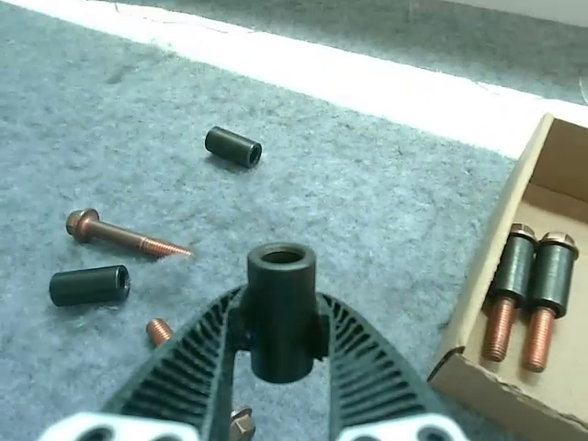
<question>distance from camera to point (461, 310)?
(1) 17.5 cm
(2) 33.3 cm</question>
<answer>1</answer>
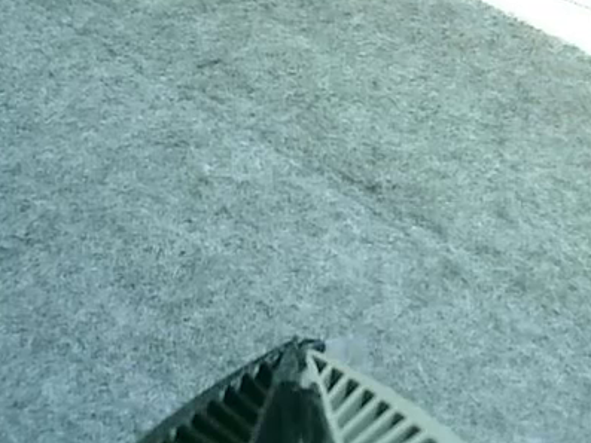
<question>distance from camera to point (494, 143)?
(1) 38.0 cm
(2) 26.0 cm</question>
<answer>2</answer>
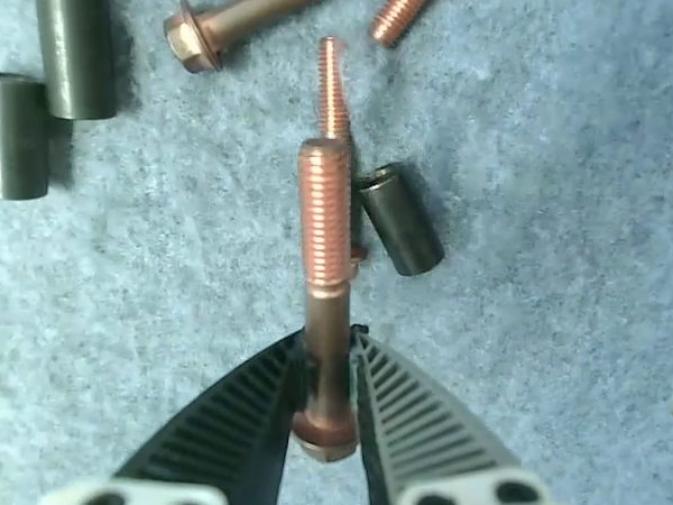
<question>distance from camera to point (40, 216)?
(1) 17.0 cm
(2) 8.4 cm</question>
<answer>1</answer>
